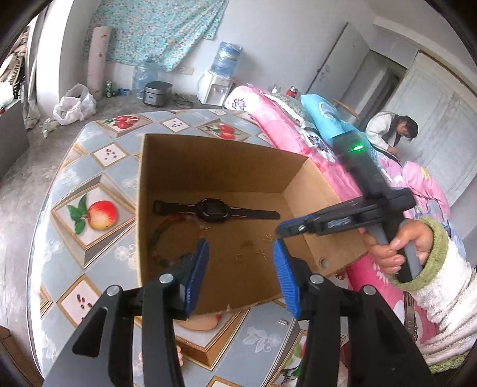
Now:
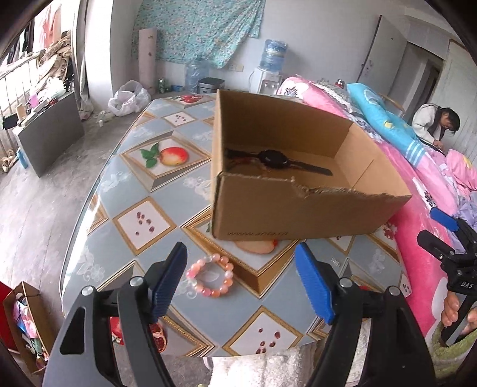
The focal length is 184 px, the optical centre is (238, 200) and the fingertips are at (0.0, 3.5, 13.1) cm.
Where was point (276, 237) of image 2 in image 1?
[218, 314]
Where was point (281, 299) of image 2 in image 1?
[232, 367]
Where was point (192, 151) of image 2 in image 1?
[121, 206]
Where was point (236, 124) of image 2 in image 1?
[168, 173]
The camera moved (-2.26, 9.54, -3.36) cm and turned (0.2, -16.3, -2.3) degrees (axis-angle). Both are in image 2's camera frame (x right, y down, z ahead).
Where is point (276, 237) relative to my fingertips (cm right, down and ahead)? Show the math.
Same point in image 1: (218, 314)
Lens distortion: too large to triangulate
Depth by eye ≈ 22.9 cm
Right of the camera ≈ 4.9 cm
Down from the camera ≈ 4.7 cm
From the fingertips = (right, down, depth) - fingertips = (4.9, 4.7, 22.9) - (0.0, 3.5, 13.1) = (4.9, 1.2, 9.8) cm
Between the fingers? no
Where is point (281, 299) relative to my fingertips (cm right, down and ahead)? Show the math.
Same point in image 1: (232, 367)
Lens distortion: too large to triangulate
Depth by eye ≈ 18.9 cm
Right of the camera ≈ 5.1 cm
Down from the camera ≈ 11.6 cm
From the fingertips = (right, down, depth) - fingertips = (5.1, 11.6, 18.9) - (0.0, 3.5, 13.1) = (5.1, 8.1, 5.8) cm
Between the fingers? no
